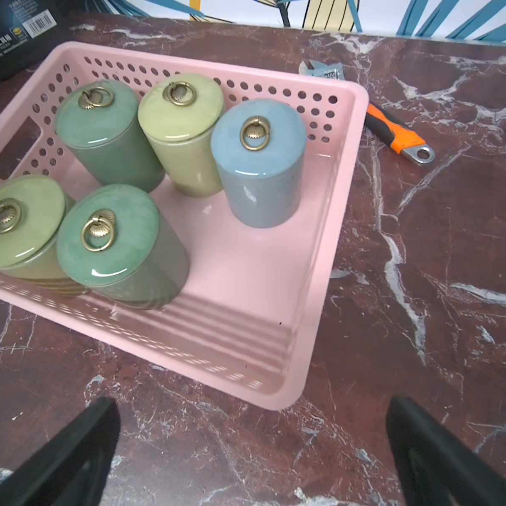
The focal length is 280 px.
- Where the olive-green tea canister at column 9, row 241 is the reference, is the blue-grey canister at column 259, row 132 right or left of it in the photo?
- right
- Does a forward move of 400 millimetres take the gripper's fingertips past the blue-grey canister at column 259, row 132? Answer yes or no.
- yes
- Picture the gripper moving 90 millimetres forward the way it points: would its fingertips end up past the green canister at column 119, row 246? Answer yes or no.
- no
- which direction should the gripper slide sideways so it gets closer to the pink basket at column 234, row 332?
- left
- which vertical way in the frame should the gripper move to stay clear of the blue-grey canister at column 259, row 132?
- down
- What displacement of the pink basket at column 234, row 332, in camera-frame left/right, up/down and forward/back, would make it coincide with the green canister at column 119, row 246?
- 78 millimetres left; 73 millimetres up; 60 millimetres back
- Picture-wise, does getting the pink basket at column 234, row 332 to the olive-green tea canister at column 9, row 241 require moving it down or up?
- up
